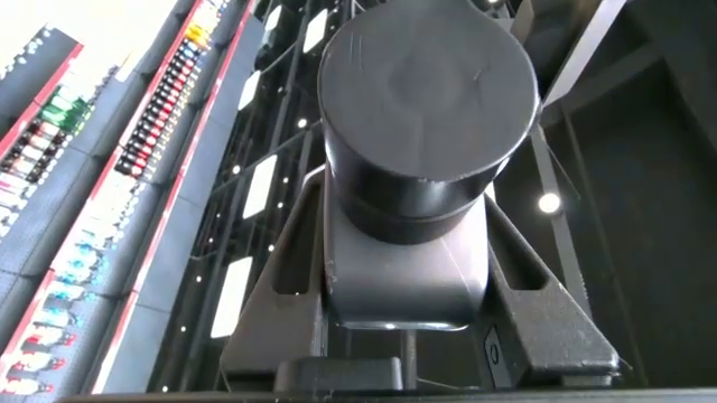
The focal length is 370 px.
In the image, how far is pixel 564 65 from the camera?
0.733ft

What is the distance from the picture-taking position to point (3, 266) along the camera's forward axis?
2023mm

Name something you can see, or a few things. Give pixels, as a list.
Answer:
- dark round housing [426,101]

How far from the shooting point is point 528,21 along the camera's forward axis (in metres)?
0.22

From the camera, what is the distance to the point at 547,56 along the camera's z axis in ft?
0.73

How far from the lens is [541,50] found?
0.22 metres

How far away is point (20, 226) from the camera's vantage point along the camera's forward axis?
2.10 meters
